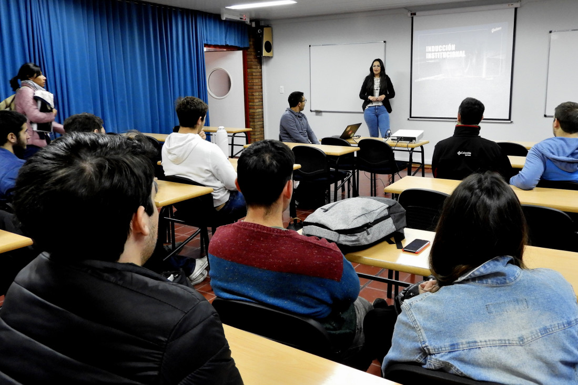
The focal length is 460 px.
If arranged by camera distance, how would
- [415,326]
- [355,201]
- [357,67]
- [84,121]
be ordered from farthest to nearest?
[357,67]
[84,121]
[355,201]
[415,326]

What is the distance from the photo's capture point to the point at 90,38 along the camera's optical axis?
20.9 feet

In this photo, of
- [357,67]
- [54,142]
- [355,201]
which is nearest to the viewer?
[54,142]

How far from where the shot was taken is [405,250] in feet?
6.55

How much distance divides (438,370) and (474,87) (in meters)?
7.04

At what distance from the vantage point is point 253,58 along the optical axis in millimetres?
9109

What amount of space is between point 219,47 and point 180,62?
1264 millimetres

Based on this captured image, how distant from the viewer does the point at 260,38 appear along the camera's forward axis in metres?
9.00

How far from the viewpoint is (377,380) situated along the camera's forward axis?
1.12 m

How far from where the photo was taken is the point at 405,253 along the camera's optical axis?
1.98 metres

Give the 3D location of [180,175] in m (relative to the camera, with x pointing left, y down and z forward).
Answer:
(0.82, -0.13, 3.46)

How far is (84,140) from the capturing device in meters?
0.85

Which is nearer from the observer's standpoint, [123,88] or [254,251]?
[254,251]

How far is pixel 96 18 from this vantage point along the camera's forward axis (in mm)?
6422

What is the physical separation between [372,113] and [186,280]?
21.3 ft

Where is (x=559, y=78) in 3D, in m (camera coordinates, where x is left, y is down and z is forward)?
(-3.94, -1.66, 6.63)

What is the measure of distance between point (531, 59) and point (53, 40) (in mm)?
6742

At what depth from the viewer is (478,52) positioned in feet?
23.3

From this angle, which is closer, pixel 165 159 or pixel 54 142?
pixel 54 142

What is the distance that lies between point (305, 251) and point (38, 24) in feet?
19.3

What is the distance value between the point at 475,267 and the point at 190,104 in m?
2.69

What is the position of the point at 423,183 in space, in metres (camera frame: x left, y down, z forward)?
(-0.97, -0.07, 3.29)

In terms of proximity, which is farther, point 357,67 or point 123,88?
point 357,67
